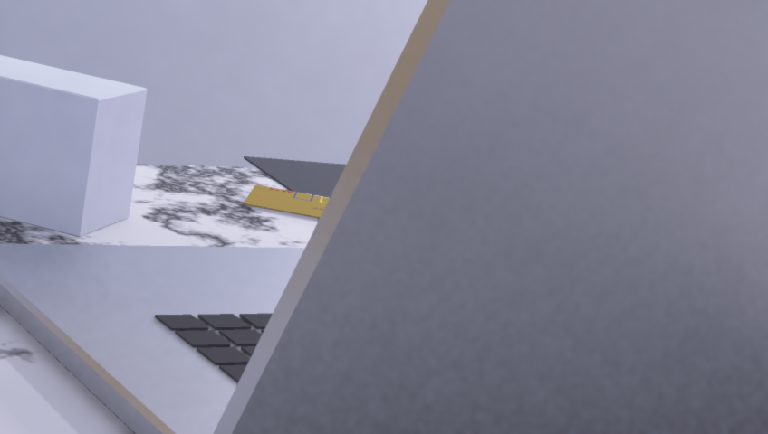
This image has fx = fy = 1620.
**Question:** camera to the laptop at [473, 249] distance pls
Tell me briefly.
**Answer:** Depth: 47.6 cm.

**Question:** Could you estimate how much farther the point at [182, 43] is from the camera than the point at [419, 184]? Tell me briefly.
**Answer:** My estimate is 86.6 cm.

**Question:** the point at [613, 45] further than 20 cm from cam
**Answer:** Yes

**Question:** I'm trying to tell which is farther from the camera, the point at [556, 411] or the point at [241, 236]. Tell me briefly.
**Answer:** I'd go with the point at [241, 236].

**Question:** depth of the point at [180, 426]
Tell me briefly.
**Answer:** 53.3 cm from the camera.

